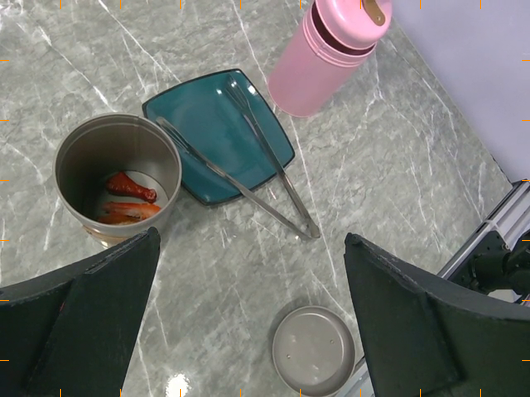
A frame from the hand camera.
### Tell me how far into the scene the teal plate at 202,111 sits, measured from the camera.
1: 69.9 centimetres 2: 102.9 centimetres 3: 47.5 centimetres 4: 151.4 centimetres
3

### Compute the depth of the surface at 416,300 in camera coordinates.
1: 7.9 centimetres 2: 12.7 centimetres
1

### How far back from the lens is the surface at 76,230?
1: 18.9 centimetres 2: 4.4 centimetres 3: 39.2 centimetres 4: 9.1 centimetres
3

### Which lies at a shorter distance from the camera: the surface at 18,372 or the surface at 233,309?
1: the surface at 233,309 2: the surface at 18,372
2

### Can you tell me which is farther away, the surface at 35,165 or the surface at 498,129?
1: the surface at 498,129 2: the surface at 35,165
1

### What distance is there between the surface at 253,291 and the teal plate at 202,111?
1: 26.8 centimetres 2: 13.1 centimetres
1

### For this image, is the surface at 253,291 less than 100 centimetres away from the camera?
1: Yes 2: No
1

